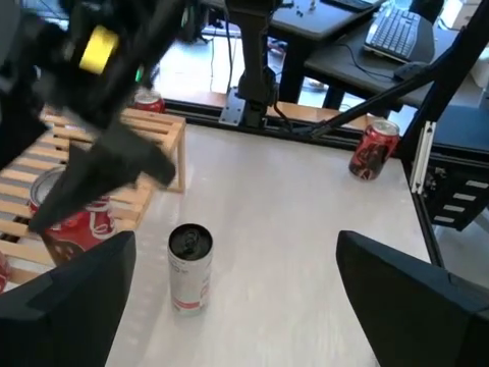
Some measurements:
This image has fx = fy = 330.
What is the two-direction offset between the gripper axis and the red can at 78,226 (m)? 0.117 left, then 0.074 down
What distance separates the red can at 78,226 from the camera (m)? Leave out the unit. 0.284
